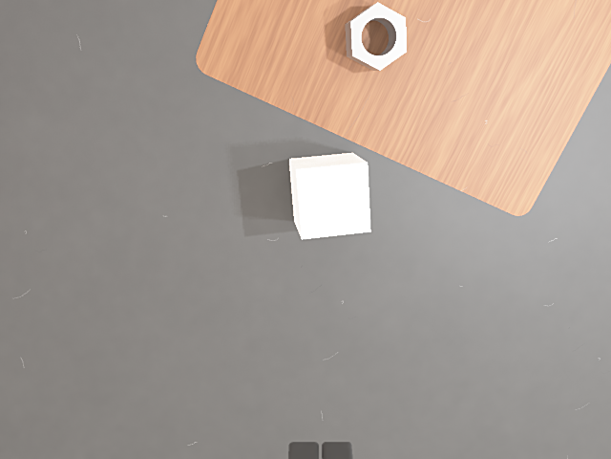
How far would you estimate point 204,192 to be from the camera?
41.2 centimetres

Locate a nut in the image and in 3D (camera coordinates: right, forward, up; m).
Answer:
(393, 32), at (0.062, 0.383, 0.138)

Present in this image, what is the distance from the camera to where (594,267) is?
472 mm

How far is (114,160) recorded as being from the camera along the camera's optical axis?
1.305 feet

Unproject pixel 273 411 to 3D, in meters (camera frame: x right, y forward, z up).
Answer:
(-0.027, 0.471, -0.156)

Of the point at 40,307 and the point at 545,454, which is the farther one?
the point at 545,454

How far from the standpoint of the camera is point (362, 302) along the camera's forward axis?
45.3 centimetres

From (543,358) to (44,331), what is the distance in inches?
16.60

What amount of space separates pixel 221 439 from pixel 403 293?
0.654ft

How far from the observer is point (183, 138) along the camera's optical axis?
0.400 metres

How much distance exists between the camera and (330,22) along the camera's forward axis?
391 mm

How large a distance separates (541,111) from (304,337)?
26.0cm

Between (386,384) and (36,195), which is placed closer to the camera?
(36,195)

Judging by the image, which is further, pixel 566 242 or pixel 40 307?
pixel 566 242

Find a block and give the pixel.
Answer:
(330, 195)

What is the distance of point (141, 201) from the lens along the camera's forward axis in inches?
16.07

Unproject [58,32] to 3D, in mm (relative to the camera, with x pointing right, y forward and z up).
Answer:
(-167, 371, 133)

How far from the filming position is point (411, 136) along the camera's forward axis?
42.0cm

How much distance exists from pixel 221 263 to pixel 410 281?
0.155 m
